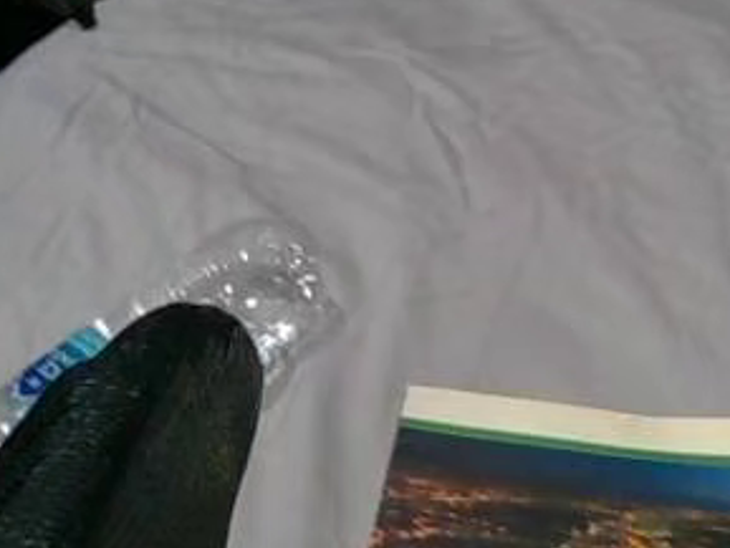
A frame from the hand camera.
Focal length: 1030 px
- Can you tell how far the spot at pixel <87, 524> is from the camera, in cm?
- 6.7 cm.
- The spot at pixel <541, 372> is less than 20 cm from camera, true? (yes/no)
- No.
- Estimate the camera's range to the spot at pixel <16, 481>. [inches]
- 2.8 in.
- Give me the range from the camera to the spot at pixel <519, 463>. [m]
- 0.374 m.
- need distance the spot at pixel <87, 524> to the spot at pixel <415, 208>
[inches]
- 16.9 in.
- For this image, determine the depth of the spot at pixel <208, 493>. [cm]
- 8.7 cm.
